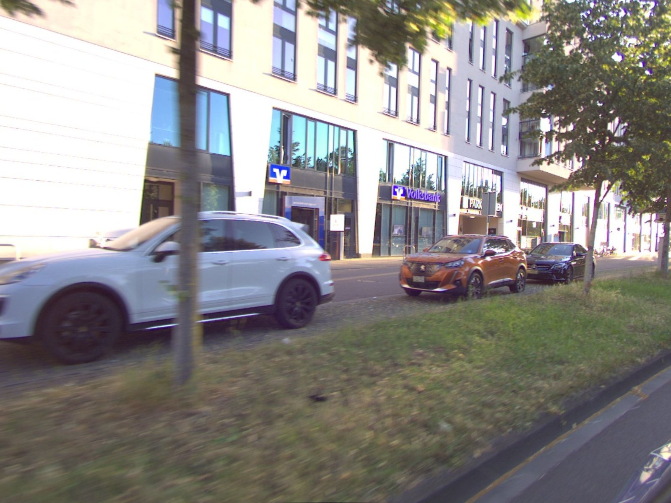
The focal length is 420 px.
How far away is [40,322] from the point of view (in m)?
4.12

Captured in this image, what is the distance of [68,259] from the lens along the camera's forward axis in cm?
439

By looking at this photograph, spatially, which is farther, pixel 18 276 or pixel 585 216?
pixel 585 216

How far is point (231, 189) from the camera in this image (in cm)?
1781

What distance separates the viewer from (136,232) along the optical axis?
612 cm

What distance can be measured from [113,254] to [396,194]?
71.8ft

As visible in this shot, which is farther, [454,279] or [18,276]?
[454,279]

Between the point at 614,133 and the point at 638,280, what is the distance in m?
7.41

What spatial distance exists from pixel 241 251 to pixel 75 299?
2.07m

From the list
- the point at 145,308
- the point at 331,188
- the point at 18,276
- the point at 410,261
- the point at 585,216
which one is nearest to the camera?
the point at 18,276

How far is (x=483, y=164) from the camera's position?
33036 millimetres

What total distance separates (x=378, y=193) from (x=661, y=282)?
46.4ft

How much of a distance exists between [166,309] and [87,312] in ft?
2.77

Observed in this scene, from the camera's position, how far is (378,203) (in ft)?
80.6

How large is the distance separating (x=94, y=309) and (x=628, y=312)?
28.4ft

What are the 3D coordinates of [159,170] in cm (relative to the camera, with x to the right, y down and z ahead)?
(-666, -296, 1565)

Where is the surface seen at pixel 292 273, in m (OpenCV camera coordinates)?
(-0.65, 0.32, 6.22)

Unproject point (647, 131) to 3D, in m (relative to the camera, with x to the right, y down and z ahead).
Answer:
(6.90, -2.55, 9.27)

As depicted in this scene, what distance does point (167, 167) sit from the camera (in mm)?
15887

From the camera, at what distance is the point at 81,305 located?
14.4 ft

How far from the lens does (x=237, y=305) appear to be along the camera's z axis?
564cm

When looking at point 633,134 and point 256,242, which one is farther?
point 633,134

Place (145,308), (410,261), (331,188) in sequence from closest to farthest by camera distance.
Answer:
(145,308) → (410,261) → (331,188)
